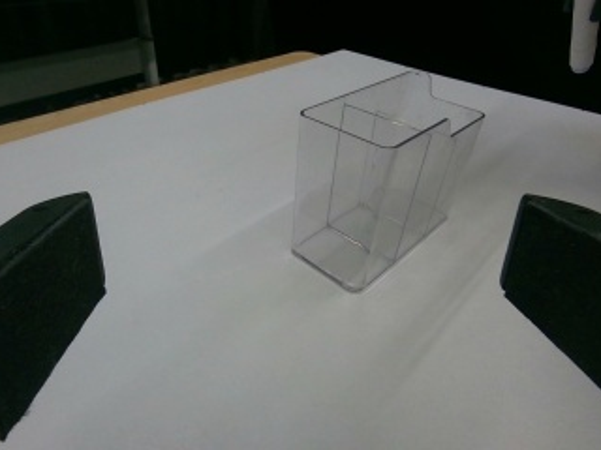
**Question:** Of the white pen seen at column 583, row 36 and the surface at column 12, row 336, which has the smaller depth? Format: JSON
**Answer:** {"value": "surface at column 12, row 336"}

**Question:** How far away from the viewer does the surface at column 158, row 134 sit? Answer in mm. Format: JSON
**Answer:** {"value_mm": 428}

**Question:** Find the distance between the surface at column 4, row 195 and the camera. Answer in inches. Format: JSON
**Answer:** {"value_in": 12.6}

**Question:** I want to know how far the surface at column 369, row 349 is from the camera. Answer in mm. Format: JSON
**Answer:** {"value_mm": 229}

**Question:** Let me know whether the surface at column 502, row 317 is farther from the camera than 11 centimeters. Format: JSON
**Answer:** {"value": true}

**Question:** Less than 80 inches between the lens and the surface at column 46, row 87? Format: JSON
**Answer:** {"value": true}

